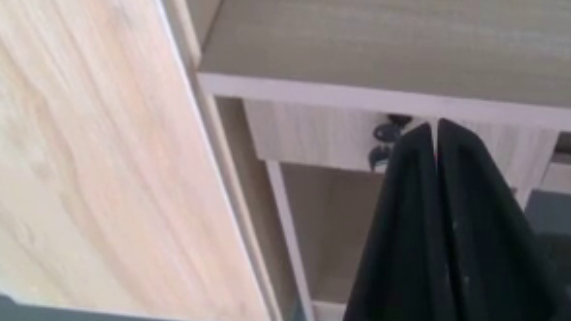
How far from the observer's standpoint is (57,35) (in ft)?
1.873

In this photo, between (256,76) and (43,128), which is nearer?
(256,76)

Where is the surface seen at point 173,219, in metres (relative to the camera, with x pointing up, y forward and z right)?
(-0.073, 0.813, -0.136)

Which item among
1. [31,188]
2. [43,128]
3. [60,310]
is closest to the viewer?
[43,128]

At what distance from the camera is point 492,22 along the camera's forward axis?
0.572 metres

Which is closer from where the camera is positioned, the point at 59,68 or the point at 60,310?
the point at 59,68

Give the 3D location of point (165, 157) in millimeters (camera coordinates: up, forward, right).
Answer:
(3, 698, -125)

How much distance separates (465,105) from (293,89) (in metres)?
0.151

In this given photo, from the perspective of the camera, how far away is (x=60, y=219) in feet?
2.820

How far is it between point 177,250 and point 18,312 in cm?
53.6

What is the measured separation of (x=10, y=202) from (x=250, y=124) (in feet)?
1.211

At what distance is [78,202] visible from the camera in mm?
812

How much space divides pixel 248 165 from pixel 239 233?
0.107m

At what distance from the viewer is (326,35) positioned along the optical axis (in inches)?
22.91

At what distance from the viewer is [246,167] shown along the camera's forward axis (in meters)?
0.752

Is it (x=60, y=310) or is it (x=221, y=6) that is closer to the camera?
(x=221, y=6)

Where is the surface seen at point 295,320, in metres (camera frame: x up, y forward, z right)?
(-0.297, 1.192, 0.020)

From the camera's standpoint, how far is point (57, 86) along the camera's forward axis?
630 mm

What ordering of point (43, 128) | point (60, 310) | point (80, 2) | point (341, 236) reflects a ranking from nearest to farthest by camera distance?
point (80, 2) → point (43, 128) → point (341, 236) → point (60, 310)

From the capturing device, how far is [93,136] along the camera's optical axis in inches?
27.10

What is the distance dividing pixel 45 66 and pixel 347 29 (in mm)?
274

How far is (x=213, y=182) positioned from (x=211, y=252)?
0.174m

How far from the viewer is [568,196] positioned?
1.272 m
